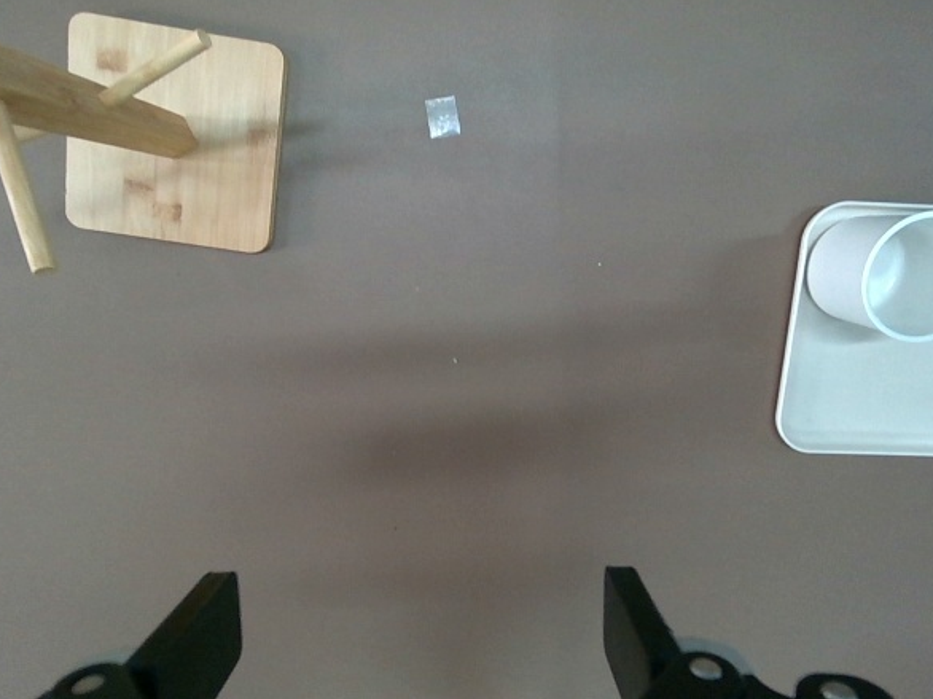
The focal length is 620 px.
Tell me the gap between the fingertips and the small paper scrap at x=445, y=123.
Roughly 40.2 centimeters
